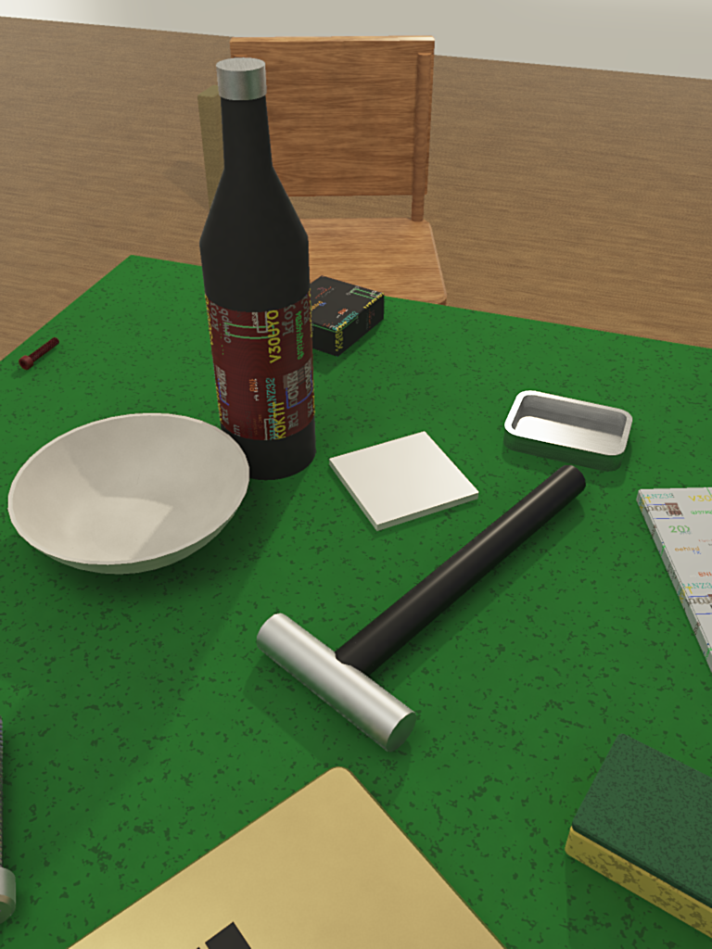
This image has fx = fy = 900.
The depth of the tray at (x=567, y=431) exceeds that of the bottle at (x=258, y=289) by 15.1 centimetres.
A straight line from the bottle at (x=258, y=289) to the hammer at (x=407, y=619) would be 24.2 centimetres long.
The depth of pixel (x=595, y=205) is 330.6 centimetres.
